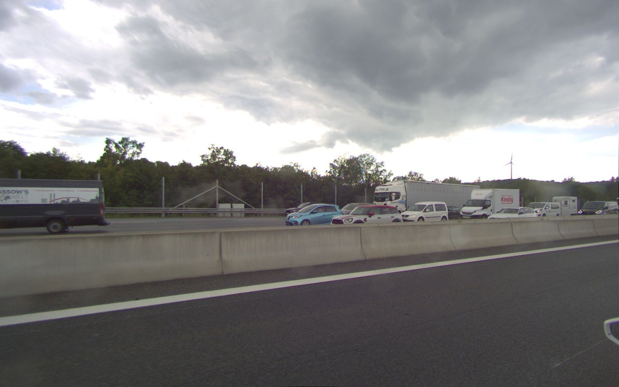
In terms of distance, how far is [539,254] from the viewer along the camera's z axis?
28.6ft

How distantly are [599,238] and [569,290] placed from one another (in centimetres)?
983

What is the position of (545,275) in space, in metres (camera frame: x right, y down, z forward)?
(4.59, 1.50, 6.23)

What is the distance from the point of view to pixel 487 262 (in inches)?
288

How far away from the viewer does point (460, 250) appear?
8885 millimetres

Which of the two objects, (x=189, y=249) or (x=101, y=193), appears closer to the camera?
(x=189, y=249)

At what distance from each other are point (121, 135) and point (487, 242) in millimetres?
72642

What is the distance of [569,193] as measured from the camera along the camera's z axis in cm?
3844

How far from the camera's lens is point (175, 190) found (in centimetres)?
6336

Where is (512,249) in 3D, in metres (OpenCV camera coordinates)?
(5.85, 1.50, 9.27)

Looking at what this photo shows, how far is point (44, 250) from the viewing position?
191 inches

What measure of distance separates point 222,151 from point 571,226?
64492mm

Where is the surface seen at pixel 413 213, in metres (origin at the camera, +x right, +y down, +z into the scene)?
(7.67, 1.27, 23.91)

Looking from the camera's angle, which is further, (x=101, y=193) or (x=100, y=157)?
(x=100, y=157)

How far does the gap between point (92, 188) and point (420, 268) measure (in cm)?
1693

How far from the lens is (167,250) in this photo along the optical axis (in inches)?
225

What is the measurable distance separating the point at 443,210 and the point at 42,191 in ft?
84.5

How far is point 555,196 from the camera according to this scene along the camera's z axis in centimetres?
3790

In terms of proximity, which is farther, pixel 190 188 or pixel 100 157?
pixel 100 157

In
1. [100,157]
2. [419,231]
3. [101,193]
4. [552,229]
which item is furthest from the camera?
[100,157]

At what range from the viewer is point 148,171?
67.0 meters

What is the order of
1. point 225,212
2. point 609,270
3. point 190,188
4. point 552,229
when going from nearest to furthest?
1. point 609,270
2. point 552,229
3. point 225,212
4. point 190,188

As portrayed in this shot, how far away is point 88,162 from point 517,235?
8282 cm
